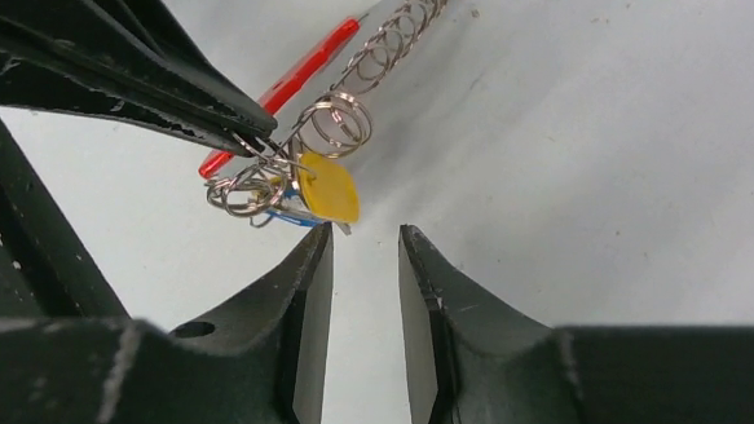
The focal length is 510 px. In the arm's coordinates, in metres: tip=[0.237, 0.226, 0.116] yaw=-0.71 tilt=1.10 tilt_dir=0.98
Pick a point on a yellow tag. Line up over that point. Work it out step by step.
Yellow tag: pixel (326, 188)
Spot straight below the gripper: (418, 252)
Error right in the picture ≈ -0.017 m
Error up in the picture ≈ 0.017 m
Picture right, in the arm's axes = (cos(yaw), sin(yaw)) = (cos(-0.71), sin(-0.71)) = (0.758, -0.652)
Picture up, in the arm's axes = (-sin(yaw), cos(yaw)) = (0.652, 0.758)
Move = error right × picture right + error up × picture up = -0.017 × (0.758, -0.652) + 0.017 × (0.652, 0.758) = (-0.002, 0.024) m
Goal = tip + move = (0.237, 0.226) + (-0.002, 0.024) = (0.235, 0.250) m
Distance to move = √((-0.002)² + 0.024²) = 0.024 m
Lined up already (within 0.02 m)? 0.024 ≥ 0.02, so no
